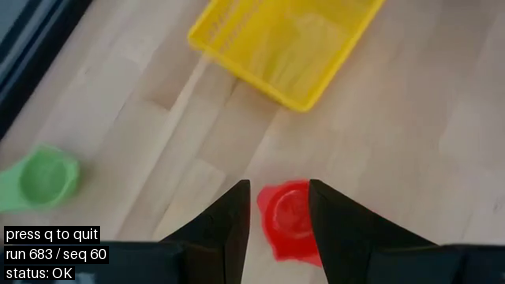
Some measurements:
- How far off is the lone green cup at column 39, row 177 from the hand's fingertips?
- approx. 0.252 metres
